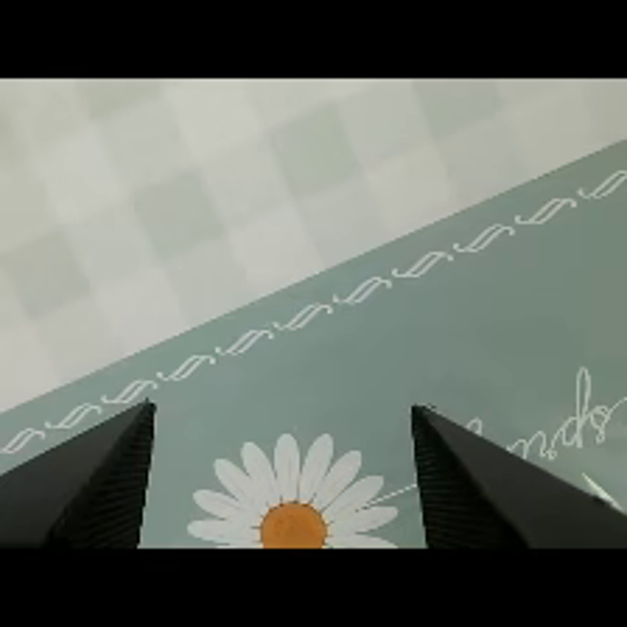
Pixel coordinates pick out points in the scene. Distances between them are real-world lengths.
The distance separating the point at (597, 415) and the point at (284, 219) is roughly 8.1 inches.
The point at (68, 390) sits 14.7 inches from the camera.
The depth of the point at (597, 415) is 14.9 inches.
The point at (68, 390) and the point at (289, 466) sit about 5.1 inches from each other.
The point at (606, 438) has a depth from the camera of 15.0 inches.
